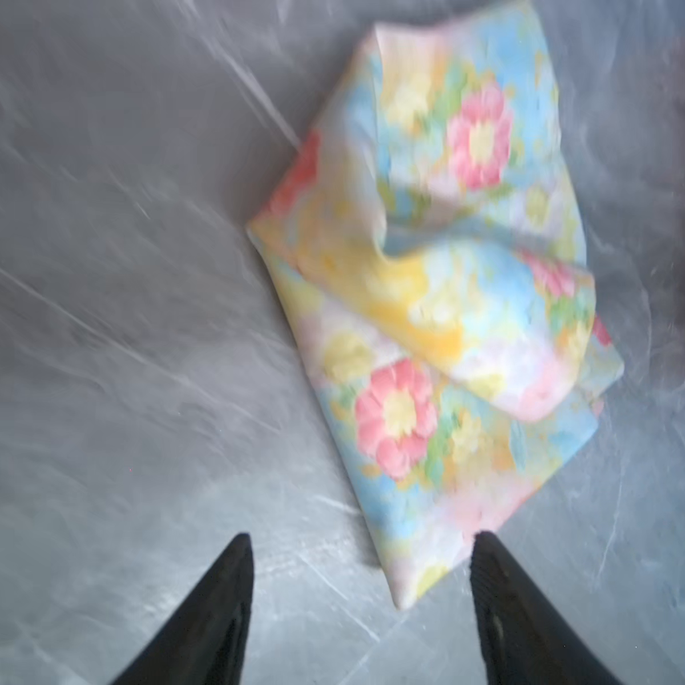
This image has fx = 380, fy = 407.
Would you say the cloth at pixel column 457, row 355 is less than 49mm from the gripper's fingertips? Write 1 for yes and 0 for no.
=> 0
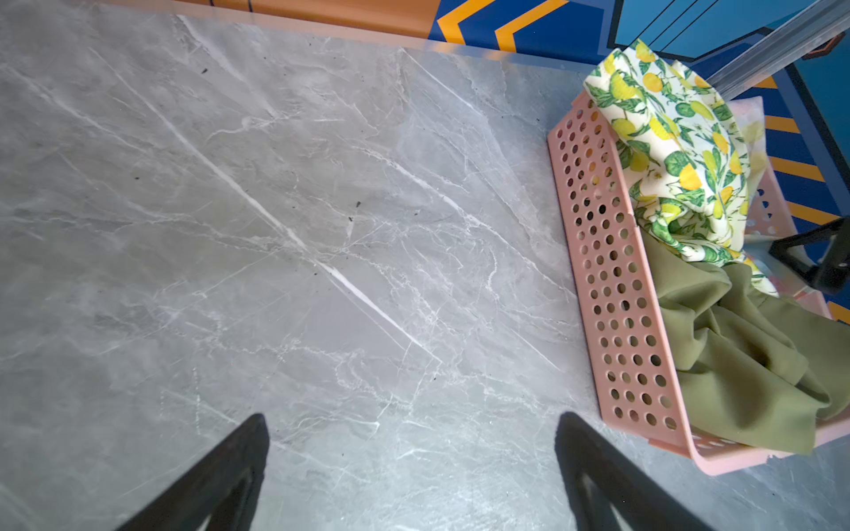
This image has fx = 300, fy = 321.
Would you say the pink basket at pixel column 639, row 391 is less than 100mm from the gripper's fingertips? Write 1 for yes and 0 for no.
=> 0
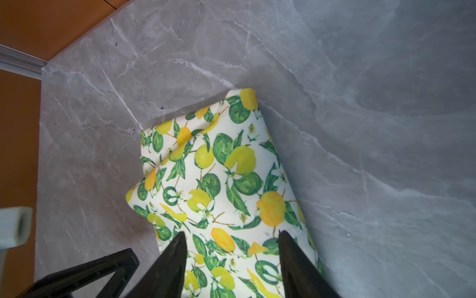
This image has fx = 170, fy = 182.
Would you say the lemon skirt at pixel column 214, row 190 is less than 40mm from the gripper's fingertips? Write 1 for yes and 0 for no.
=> 0
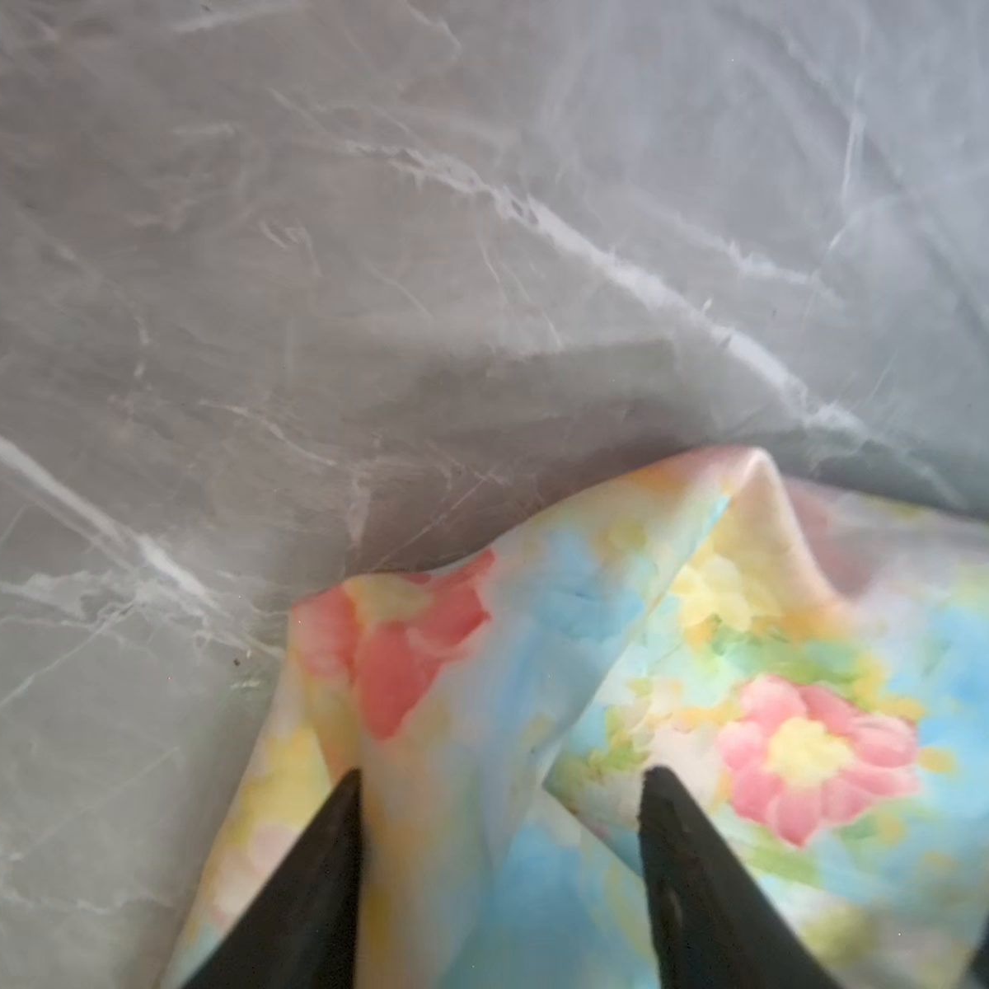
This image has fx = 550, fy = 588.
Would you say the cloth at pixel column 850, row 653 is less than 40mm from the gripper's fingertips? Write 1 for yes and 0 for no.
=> 0
